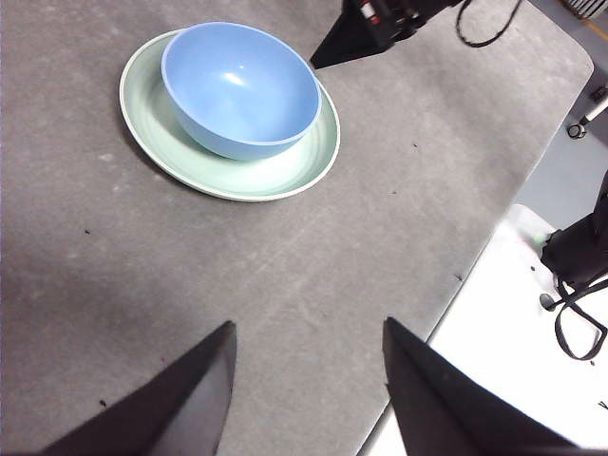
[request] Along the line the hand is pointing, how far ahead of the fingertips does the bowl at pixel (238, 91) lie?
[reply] 339mm
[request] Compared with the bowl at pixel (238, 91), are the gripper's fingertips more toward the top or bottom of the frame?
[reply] bottom
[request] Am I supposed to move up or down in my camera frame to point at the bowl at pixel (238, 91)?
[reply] up
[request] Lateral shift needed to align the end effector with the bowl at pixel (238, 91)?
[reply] left by 72mm
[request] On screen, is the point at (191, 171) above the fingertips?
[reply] yes
